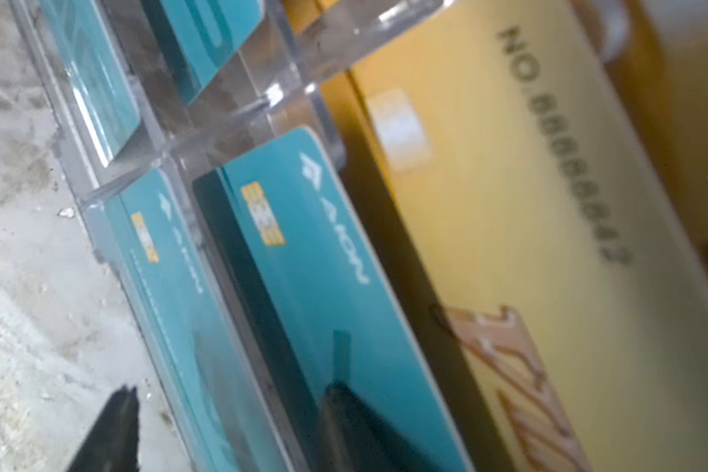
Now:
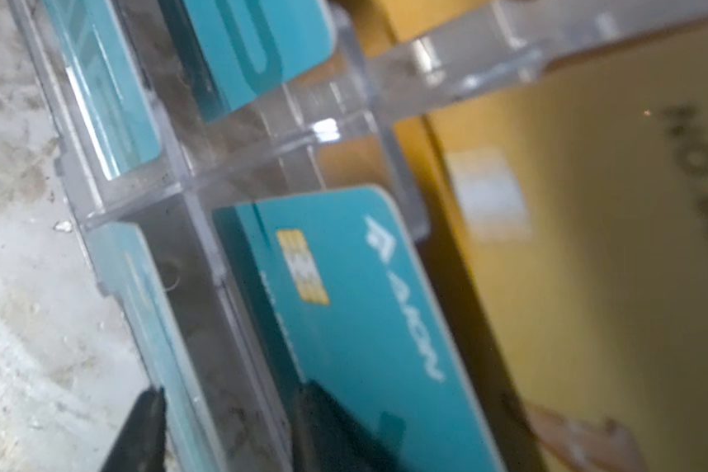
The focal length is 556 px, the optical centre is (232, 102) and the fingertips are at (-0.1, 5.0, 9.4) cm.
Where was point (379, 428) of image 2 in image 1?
[333, 351]
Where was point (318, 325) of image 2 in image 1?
[281, 266]
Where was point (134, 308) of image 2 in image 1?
[128, 274]
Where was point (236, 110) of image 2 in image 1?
[206, 88]
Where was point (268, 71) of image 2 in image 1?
[223, 44]
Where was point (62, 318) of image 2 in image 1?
[67, 297]
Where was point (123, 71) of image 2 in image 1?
[109, 61]
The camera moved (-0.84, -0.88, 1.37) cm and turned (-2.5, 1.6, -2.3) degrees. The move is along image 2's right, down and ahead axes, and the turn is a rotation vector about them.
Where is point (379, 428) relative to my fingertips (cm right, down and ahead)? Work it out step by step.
Same point in image 1: (333, 351)
Lens distortion: small
With the camera's turn undone = (333, 351) rotated by (2.5, -1.6, 2.3) degrees = (306, 325)
Disparity in y = 325 - 428 = -103 px
Pixels from centre = 325 - 102 = 223 px
Depth = (focal length * move down - pixels from centre * move ahead) / disparity = (556 * (-0.88) - 223 * 1.37) / (-103) = (-489.28 - 305.51) / (-103) = -794.79 / (-103) = 7.7 cm
Right of the camera ≈ 2.0 cm
Down from the camera ≈ 4.2 cm
Offset = (right, down, depth) - fingertips = (2.0, 4.2, 7.7) - (-0.1, 5.0, 9.4) = (2.1, -0.8, -1.7) cm
Is that point where the fingertips would close? maybe
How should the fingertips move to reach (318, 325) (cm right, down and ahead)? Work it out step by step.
Same point in image 1: (281, 266)
Lens distortion: small
With the camera's turn undone = (281, 266) rotated by (2.5, -1.6, 2.3) degrees = (259, 241)
Disparity in y = 241 - 325 = -84 px
Pixels from centre = 241 - 102 = 139 px
Depth = (focal length * move down - pixels from centre * move ahead) / disparity = (556 * (-0.88) - 139 * 1.37) / (-84) = (-489.28 - 190.43) / (-84) = -679.71 / (-84) = 8.1 cm
Right of the camera ≈ 1.3 cm
Down from the camera ≈ 3.0 cm
Offset = (right, down, depth) - fingertips = (1.3, 3.0, 8.1) - (-0.1, 5.0, 9.4) = (1.4, -2.0, -1.3) cm
Is that point where the fingertips would close? no
